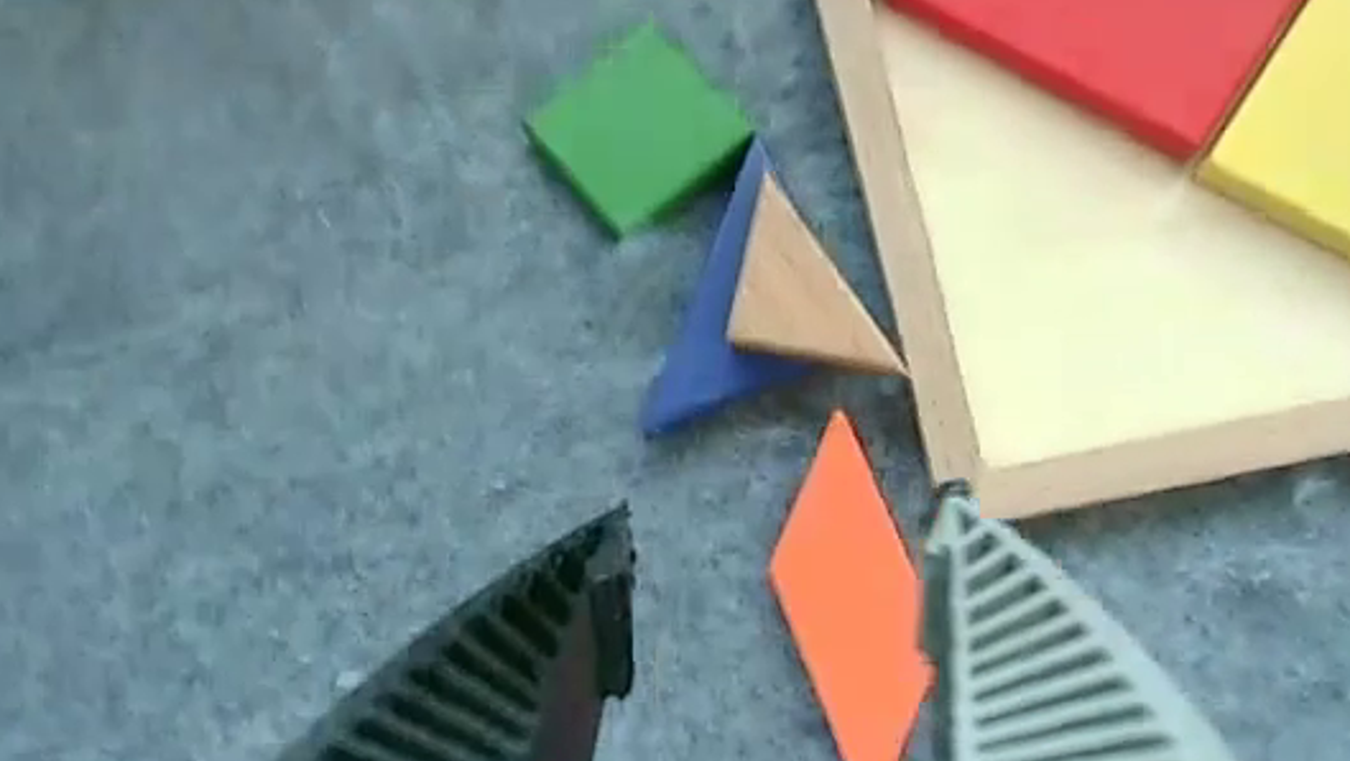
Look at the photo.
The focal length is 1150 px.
Operator: Which side of the dark blue triangle seen at (x=708, y=374) would I tap, left or right as seen in the image, to move it closer to the red triangle seen at (x=1149, y=19)?
Robot: left
Operator: Which is nearer to bumping into the top border of the picture: the green square seen at (x=639, y=131) or the dark blue triangle seen at (x=708, y=374)?
Robot: the green square
Operator: A lid slides in horizontally and hides the tan triangle seen at (x=792, y=310) only after hiding the red triangle seen at (x=1149, y=19). From which side of the image does it enter: right or left?
Robot: right
Operator: If this image were a map with north pointing up, which of the dark blue triangle seen at (x=708, y=374) or the red triangle seen at (x=1149, y=19) would lie further north?
Robot: the red triangle
